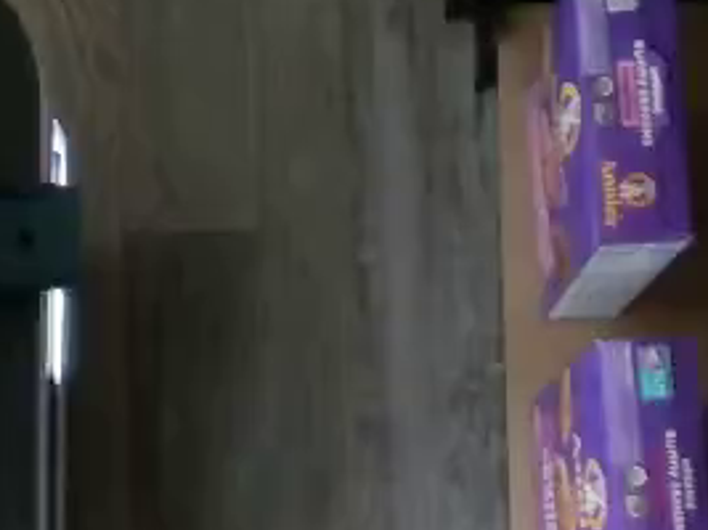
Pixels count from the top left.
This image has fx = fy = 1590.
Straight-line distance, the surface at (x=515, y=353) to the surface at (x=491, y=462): 9 cm.
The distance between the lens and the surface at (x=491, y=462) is 100 cm.
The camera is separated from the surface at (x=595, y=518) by 75 cm.
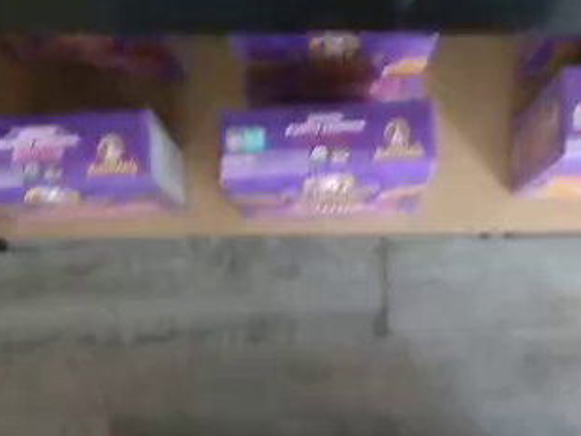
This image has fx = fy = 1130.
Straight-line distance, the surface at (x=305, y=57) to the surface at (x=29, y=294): 36 cm.
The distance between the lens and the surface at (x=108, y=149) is 73 cm.
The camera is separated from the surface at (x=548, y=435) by 97 cm.
